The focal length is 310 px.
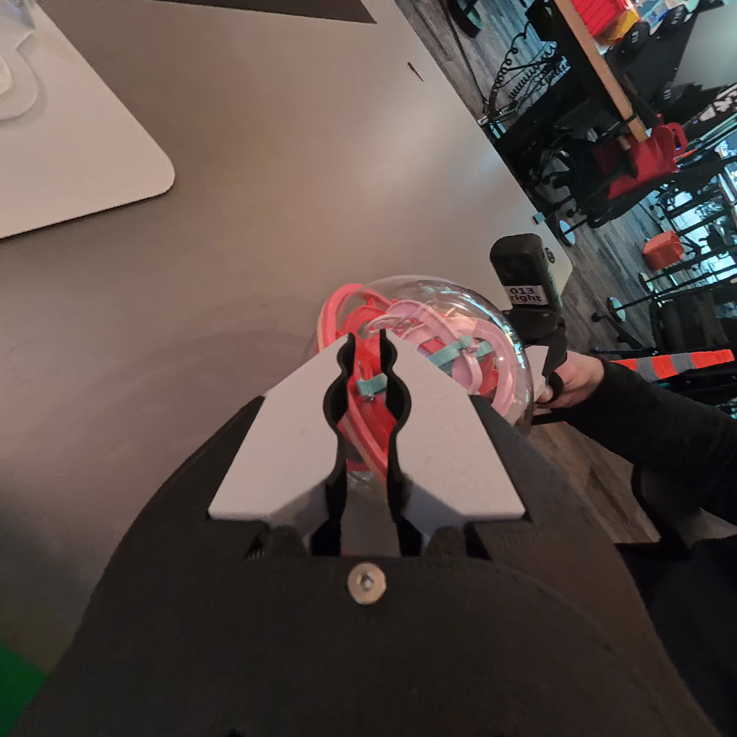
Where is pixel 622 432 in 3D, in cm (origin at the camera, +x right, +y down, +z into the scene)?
(30.0, 7.6, 36.5)

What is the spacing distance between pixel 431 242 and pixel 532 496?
414mm

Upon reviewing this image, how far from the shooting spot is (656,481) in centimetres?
37.7

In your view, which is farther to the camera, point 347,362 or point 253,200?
point 253,200

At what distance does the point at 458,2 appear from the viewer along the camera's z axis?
2.674 metres

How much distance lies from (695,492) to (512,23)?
5.449m

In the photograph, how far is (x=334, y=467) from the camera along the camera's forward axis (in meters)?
0.072

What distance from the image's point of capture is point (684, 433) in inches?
13.90

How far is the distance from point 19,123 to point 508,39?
497.7 centimetres

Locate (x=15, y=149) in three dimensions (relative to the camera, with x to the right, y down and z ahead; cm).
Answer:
(-23.4, -14.5, 20.5)

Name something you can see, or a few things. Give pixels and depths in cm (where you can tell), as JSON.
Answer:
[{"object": "grey table", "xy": [239, 219], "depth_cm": 28.1}, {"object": "white tray", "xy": [80, 167], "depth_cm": 22.2}, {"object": "maze ball", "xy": [427, 351]}]

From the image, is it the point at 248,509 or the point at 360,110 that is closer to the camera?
the point at 248,509

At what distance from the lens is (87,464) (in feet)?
0.599

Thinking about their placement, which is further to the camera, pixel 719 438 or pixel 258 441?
pixel 719 438

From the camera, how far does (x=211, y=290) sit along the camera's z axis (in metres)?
0.250

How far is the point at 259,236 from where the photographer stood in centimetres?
28.7

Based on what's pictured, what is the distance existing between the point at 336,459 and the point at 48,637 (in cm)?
20.9

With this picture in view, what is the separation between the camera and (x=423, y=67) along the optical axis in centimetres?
56.3
